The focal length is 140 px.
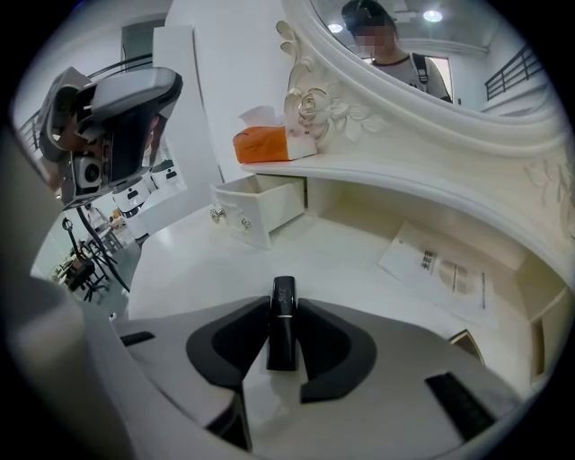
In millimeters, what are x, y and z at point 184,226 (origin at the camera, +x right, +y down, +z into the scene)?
(-246, -5, 280)

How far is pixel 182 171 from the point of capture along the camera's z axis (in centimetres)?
66.4

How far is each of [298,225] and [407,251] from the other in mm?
159

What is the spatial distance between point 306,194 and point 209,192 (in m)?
0.838

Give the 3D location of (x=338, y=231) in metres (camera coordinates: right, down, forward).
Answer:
(0.075, 0.004, 0.193)

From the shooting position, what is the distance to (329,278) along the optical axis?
0.133 meters

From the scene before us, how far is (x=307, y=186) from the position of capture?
21.0cm

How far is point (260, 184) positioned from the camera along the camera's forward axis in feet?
0.935

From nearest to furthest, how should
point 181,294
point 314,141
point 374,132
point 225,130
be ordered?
point 181,294
point 374,132
point 314,141
point 225,130

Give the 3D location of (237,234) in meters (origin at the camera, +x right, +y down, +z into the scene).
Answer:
(-0.076, 0.009, 0.202)

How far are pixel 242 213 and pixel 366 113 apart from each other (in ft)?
0.806

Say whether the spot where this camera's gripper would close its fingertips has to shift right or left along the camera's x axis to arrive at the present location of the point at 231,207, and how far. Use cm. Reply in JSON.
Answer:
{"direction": "left", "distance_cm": 6.8}

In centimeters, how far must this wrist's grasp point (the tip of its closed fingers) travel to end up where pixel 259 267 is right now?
6.0

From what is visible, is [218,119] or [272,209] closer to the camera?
[272,209]

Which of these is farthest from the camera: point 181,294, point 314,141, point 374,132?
point 314,141

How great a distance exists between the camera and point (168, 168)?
1536 millimetres

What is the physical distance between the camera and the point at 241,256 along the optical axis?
7.04 inches

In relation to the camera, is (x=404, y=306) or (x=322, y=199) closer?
(x=404, y=306)

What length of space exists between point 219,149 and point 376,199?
83.4 cm

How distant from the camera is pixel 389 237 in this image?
16.4 centimetres

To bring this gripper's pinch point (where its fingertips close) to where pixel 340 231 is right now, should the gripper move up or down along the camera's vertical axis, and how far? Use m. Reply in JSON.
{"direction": "up", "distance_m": 0.049}

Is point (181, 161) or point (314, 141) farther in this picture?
point (181, 161)

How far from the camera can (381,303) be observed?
0.326 feet

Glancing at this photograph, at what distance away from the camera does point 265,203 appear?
0.168 meters

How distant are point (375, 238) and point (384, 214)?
0.248 ft

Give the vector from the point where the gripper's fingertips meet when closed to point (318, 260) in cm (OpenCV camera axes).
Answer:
(4.4, -1.5, 4.8)

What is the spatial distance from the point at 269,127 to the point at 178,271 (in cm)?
28.8
